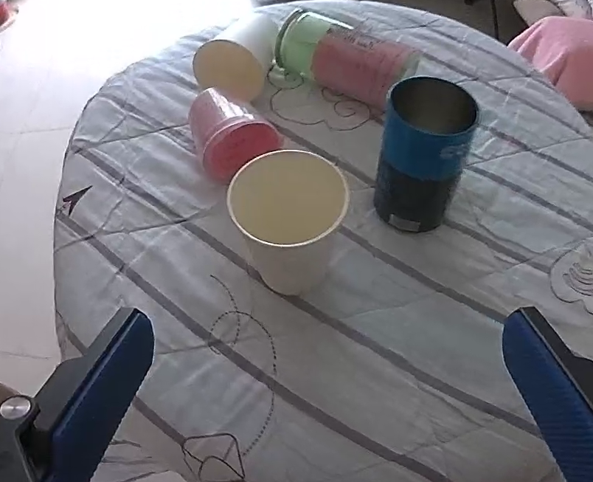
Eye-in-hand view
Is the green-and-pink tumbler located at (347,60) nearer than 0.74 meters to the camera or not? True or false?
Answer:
True
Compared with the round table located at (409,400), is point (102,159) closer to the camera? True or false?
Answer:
False
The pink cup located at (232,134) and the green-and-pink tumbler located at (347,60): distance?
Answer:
Looks like 0.137 meters.
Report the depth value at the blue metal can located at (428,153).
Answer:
Somewhere near 0.282 meters.
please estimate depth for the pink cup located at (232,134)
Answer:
I'd estimate 0.337 meters.
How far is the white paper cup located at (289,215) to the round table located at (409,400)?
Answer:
Somewhere around 0.150 meters.
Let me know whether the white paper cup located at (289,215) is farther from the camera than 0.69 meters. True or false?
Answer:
False
